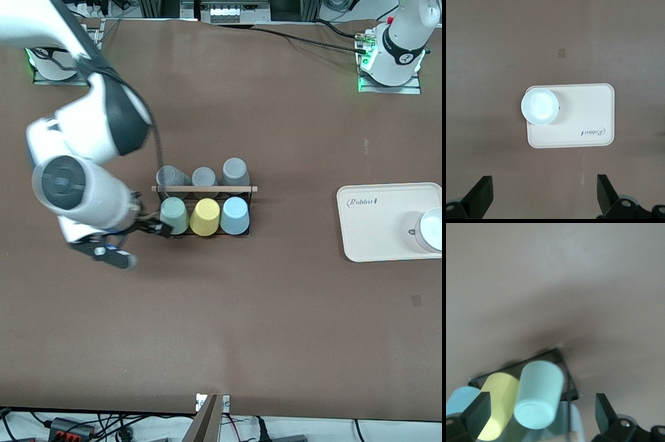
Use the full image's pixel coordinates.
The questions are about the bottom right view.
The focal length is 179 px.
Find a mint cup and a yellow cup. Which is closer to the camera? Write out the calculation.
Mint cup: pixel (539, 396), depth ≈ 24.5 cm
Yellow cup: pixel (500, 398), depth ≈ 27.8 cm
Comparison: 24.5 < 27.8
Closer to the camera: mint cup
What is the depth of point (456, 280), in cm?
35.3
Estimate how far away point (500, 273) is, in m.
0.34
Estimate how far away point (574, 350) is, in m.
0.39
